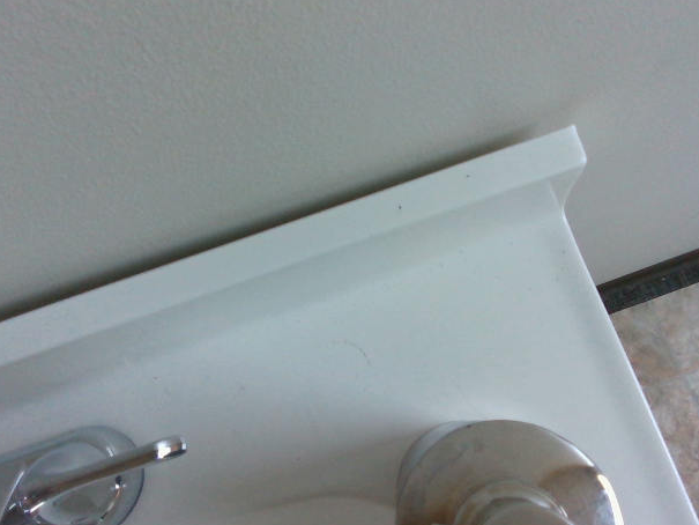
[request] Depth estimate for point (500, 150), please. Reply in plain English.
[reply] In camera coordinates, point (500, 150) has a depth of 12.2 inches.
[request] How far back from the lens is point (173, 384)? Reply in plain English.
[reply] In camera coordinates, point (173, 384) has a depth of 13.5 inches.
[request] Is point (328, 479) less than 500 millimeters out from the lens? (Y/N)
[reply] Y
